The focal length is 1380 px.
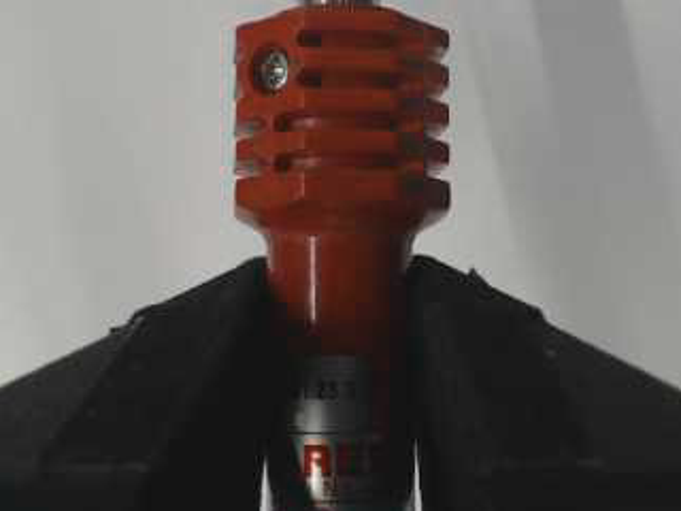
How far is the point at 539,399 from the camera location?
0.328 feet

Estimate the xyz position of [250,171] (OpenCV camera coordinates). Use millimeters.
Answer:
(-10, -9, 155)

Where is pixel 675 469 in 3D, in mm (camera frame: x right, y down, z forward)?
(20, 13, 84)

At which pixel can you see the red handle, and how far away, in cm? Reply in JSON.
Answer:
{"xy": [337, 258], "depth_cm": 14.8}

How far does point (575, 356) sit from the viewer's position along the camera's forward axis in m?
0.110

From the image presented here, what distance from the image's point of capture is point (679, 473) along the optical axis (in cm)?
8.3

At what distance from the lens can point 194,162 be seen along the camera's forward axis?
217mm

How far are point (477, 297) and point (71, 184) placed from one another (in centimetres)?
10.3

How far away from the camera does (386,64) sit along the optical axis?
0.148m

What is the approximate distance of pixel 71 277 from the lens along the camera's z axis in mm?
220

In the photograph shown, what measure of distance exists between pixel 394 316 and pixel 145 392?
51mm

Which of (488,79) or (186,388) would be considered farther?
(488,79)

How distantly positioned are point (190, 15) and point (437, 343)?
0.109 m

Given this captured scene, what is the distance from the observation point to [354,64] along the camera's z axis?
0.482 ft

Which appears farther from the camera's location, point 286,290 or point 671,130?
point 671,130

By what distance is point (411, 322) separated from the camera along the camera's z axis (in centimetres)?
14.5

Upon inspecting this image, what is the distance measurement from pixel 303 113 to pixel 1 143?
0.086 meters

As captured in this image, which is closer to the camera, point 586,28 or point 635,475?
point 635,475
